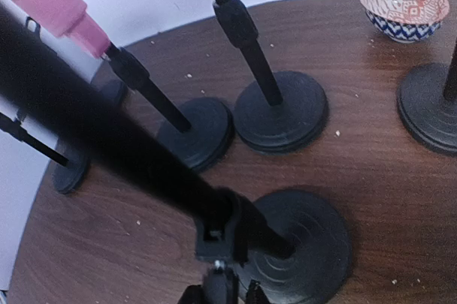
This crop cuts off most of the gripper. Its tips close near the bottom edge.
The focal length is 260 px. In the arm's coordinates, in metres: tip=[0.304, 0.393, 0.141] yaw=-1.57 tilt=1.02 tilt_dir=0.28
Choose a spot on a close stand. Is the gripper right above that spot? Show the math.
Close stand: at (280, 112)
Where the gripper would land: (224, 295)
Error right in the image ≈ 0.020 m
Error up in the image ≈ 0.172 m
Image right, in the arm's axes = (cos(yaw), sin(yaw)) = (cos(-1.57), sin(-1.57)) = (0.001, -1.000)
Image up, in the arm's axes = (-sin(yaw), cos(yaw)) = (1.000, 0.001)
Move = error right * image right + error up * image up = 0.020 * (0.001, -1.000) + 0.172 * (1.000, 0.001) = (0.172, -0.020) m
New position = tip + move = (0.304, 0.393) + (0.172, -0.020) = (0.476, 0.373) m
Distance to move = sqrt(0.172^2 + (-0.020)^2) = 0.173 m
Lined up (within 0.02 m)? 0.173 >= 0.02, so no
